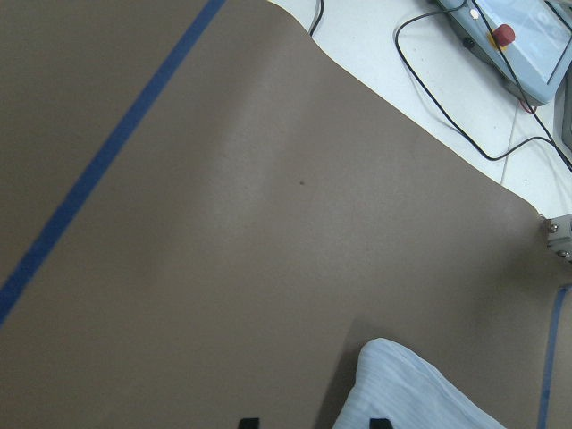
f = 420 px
the spot at <161, 249> depth ... 25.4 centimeters
closest to lens, the spot at <533, 416> or the spot at <139, 117> ... the spot at <139, 117>
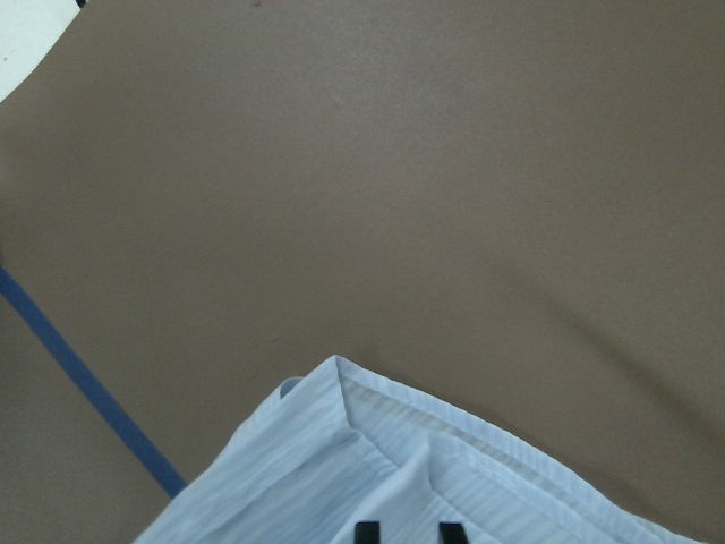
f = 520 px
the spot at <357, 348> depth ... 22.1 centimeters
closest to lens, the spot at <172, 129> or the spot at <613, 453> ... the spot at <613, 453>
